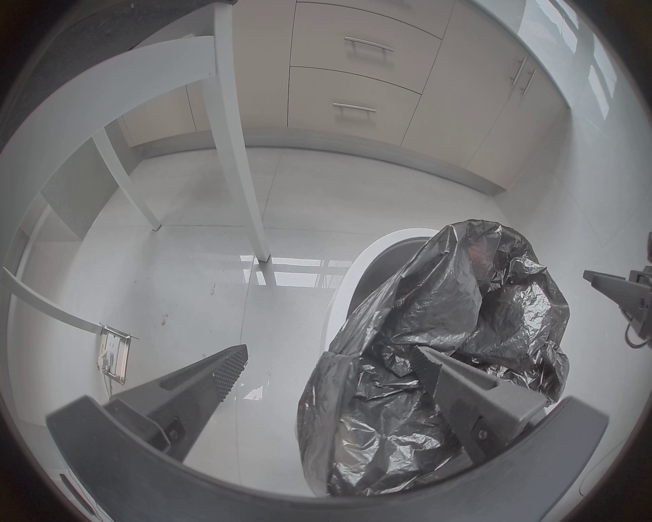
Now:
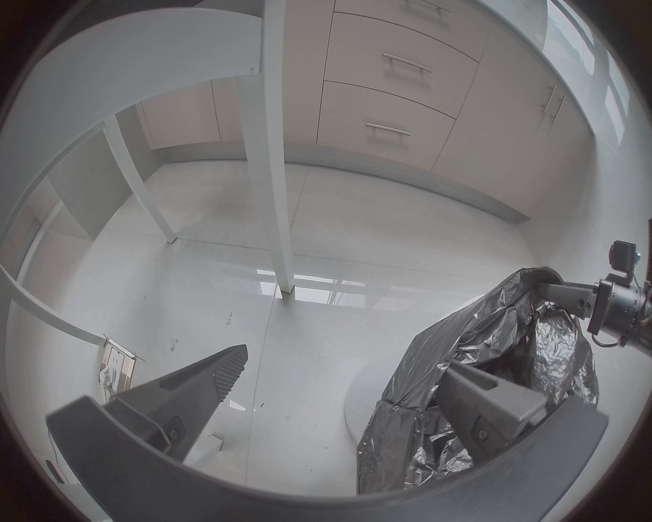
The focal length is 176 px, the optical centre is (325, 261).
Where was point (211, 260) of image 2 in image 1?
[194, 241]
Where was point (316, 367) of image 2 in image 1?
[293, 326]
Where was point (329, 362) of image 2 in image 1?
[305, 320]
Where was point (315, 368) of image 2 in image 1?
[292, 326]
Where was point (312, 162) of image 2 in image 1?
[286, 144]
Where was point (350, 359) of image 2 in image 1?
[324, 317]
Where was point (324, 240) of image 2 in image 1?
[297, 214]
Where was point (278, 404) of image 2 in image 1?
[261, 362]
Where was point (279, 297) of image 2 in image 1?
[257, 265]
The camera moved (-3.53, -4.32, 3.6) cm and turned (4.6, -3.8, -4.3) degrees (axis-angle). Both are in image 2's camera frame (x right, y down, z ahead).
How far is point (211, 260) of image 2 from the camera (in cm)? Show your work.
In image 1: (194, 241)
Lens distortion: too large to triangulate
Estimated depth ≈ 38.6 cm
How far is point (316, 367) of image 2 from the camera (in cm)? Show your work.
In image 1: (293, 326)
Lens distortion: too large to triangulate
Estimated depth ≈ 29.1 cm
